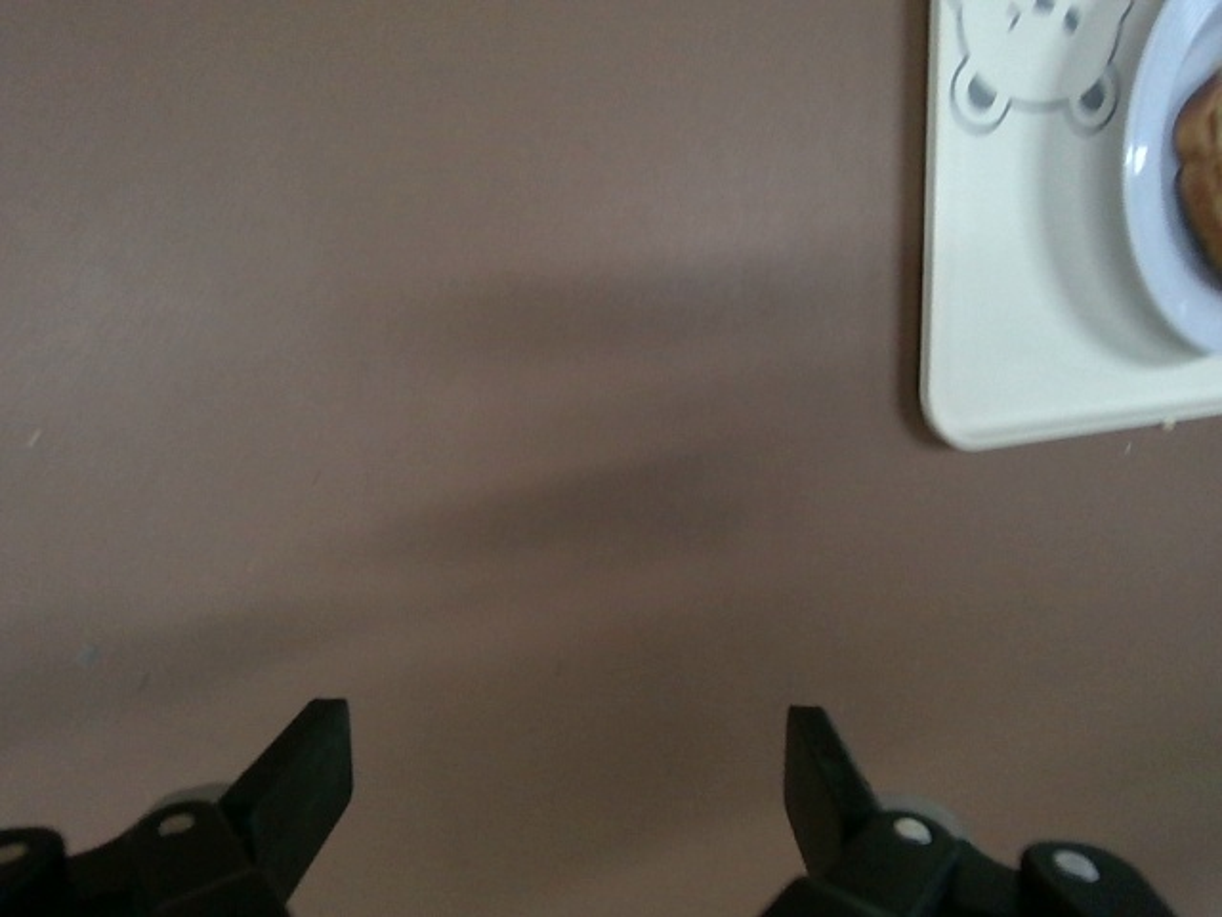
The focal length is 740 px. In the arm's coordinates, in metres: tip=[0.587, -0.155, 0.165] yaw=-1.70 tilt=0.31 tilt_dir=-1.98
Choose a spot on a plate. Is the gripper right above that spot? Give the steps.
Plate: at (1180, 56)
Where the gripper would land: (479, 548)
Gap right in the picture ≈ 0.341 m
Gap up in the picture ≈ 0.216 m
Picture right, in the arm's axes = (cos(yaw), sin(yaw)) = (cos(-1.70), sin(-1.70)) = (-0.129, -0.992)
Picture up, in the arm's axes = (-sin(yaw), cos(yaw)) = (0.992, -0.129)
Move = gap right × picture right + gap up × picture up = 0.341 × (-0.129, -0.992) + 0.216 × (0.992, -0.129) = (0.170, -0.366) m
Target = tip + move = (0.587, -0.155) + (0.170, -0.366) = (0.757, -0.521) m
Length of the move = √(0.170² + (-0.366)²) = 0.404 m
Lined up (within 0.02 m)? 0.404 ≥ 0.02, so no
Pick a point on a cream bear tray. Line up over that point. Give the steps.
Cream bear tray: at (1051, 344)
Where the gripper would land: (479, 548)
Gap right in the picture ≈ 0.308 m
Gap up in the picture ≈ 0.080 m
Picture right, in the arm's axes = (cos(yaw), sin(yaw)) = (cos(-1.70), sin(-1.70)) = (-0.129, -0.992)
Picture up, in the arm's axes = (-sin(yaw), cos(yaw)) = (0.992, -0.129)
Move = gap right × picture right + gap up × picture up = 0.308 × (-0.129, -0.992) + 0.080 × (0.992, -0.129) = (0.040, -0.316) m
Target = tip + move = (0.587, -0.155) + (0.040, -0.316) = (0.627, -0.471) m
Length of the move = √(0.040² + (-0.316)²) = 0.319 m
Already lined up (within 0.02 m)? 0.319 ≥ 0.02, so no
